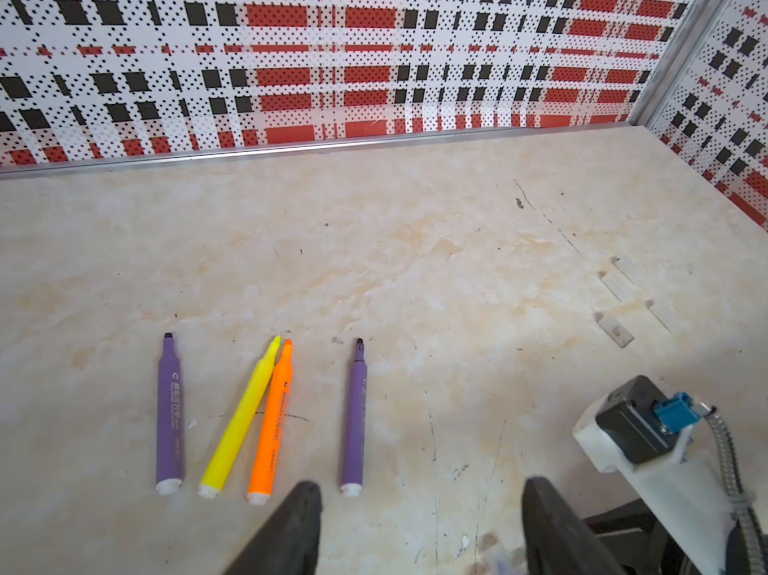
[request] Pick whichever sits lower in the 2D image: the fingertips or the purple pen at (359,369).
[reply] the fingertips
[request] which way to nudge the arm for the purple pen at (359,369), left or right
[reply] left
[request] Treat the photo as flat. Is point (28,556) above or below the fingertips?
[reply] below
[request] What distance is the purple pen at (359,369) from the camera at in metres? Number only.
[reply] 0.327
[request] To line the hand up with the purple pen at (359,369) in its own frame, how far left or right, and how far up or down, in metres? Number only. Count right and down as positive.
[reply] [-0.052, 0.121]
